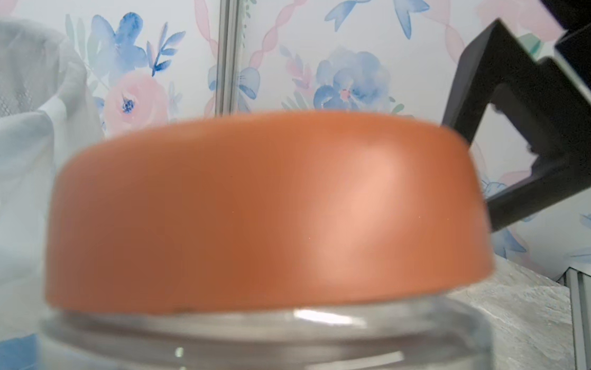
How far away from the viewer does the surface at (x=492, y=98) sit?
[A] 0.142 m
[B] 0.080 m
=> [A] 0.142 m
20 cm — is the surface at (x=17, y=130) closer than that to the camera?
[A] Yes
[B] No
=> [A] Yes
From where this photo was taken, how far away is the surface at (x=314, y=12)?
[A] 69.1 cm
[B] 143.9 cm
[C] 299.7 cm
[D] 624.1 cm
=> [A] 69.1 cm
